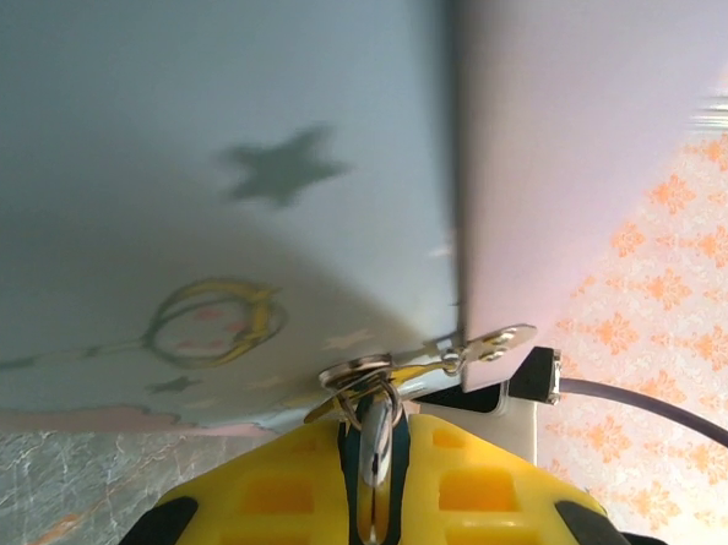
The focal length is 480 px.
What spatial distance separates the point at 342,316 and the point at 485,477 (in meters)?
0.03

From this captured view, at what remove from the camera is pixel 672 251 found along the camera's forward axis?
678 mm

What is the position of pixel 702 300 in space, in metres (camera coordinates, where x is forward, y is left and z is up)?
(0.655, -0.467, -0.039)

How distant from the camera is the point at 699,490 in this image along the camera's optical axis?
1.986 ft

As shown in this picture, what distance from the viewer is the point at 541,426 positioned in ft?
2.17

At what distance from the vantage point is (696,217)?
2.230ft

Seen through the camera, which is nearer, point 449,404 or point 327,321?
point 327,321

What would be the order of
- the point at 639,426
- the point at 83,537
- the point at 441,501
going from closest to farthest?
the point at 441,501 < the point at 83,537 < the point at 639,426

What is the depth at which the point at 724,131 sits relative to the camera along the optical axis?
0.69 metres

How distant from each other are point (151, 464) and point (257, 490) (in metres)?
0.13

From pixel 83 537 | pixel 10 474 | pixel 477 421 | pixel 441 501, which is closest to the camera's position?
pixel 441 501

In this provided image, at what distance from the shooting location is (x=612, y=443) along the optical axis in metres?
0.64

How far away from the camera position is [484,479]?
0.233ft

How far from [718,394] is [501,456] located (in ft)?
2.35

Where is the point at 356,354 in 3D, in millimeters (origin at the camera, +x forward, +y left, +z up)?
(79, 1, -13)

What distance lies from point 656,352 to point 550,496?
0.70 meters

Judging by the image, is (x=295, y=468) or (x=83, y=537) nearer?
(x=295, y=468)

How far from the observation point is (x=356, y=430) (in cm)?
7.7

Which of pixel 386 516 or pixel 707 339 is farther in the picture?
pixel 707 339

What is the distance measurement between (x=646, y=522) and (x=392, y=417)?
2.331 feet

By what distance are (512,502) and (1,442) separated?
5.04 inches

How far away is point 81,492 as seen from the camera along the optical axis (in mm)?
152

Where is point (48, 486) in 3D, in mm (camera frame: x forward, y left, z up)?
(139, 91, -62)
